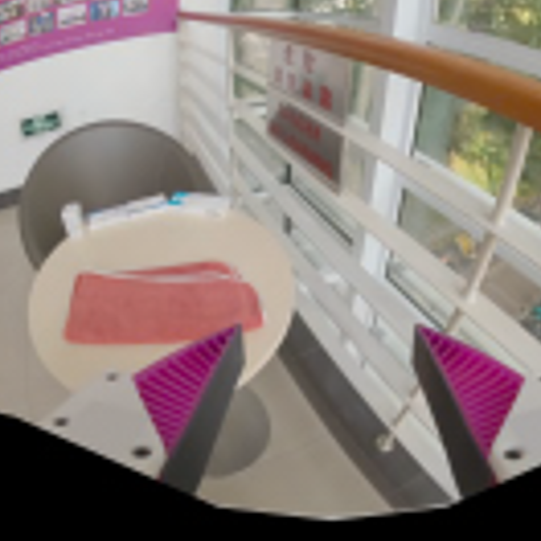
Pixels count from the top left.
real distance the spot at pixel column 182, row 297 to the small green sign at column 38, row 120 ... 233.6 cm.
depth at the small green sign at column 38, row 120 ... 204.0 cm.
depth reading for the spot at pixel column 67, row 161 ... 126.6 cm.
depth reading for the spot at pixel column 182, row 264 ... 74.2 cm.
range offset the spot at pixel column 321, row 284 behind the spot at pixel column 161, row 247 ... 24.2 cm.
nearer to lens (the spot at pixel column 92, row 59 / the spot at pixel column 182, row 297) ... The spot at pixel column 182, row 297.
